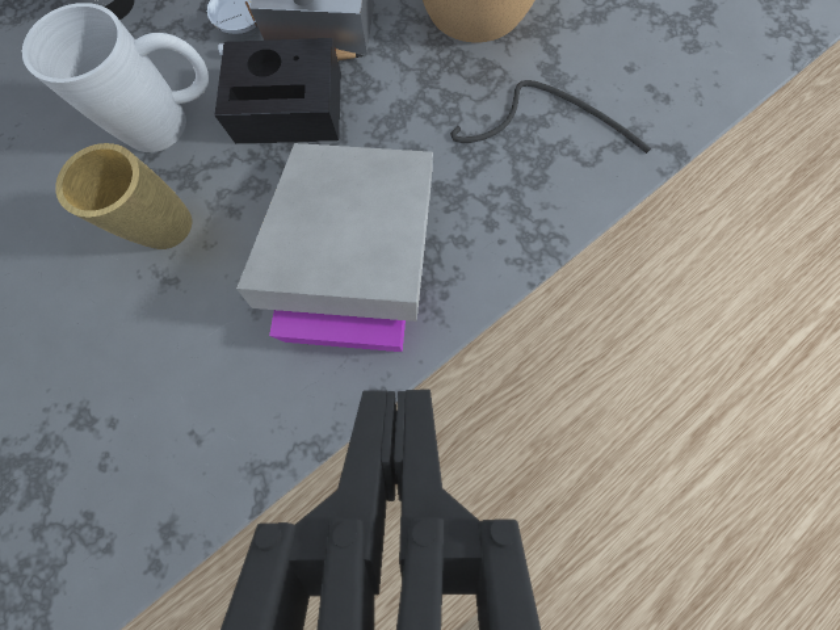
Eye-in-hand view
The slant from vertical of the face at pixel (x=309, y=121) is 0°.
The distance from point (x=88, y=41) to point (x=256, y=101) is 0.137 m.
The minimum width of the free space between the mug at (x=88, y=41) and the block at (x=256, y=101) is 0.010 m.
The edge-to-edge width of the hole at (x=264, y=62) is 0.030 m.
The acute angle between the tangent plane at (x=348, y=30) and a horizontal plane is 90°.
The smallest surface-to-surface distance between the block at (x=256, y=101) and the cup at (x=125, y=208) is 0.069 m.
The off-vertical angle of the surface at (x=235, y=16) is 90°.
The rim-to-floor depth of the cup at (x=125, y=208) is 0.063 m.
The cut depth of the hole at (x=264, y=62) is 0.012 m.
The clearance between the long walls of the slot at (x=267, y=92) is 0.014 m.
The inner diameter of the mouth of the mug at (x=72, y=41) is 0.065 m.
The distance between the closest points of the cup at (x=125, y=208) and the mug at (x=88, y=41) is 0.042 m.
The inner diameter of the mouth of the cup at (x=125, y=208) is 0.049 m.
